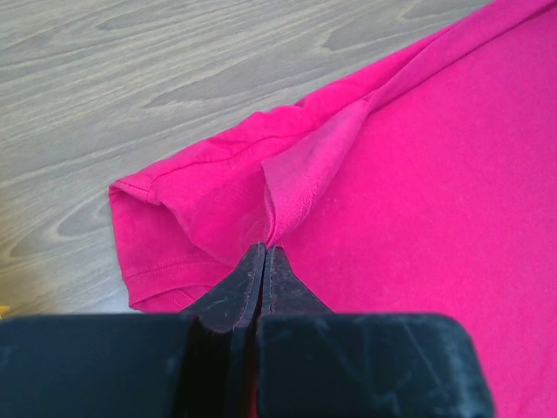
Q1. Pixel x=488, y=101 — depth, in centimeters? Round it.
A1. 36

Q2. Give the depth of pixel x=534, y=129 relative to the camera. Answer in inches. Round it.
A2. 14

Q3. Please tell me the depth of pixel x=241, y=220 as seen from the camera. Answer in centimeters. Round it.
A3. 27

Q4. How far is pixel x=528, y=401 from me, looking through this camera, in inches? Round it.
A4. 11

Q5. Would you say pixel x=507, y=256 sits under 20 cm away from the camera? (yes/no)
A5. no

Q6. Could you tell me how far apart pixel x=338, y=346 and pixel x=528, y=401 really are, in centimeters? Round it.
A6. 36

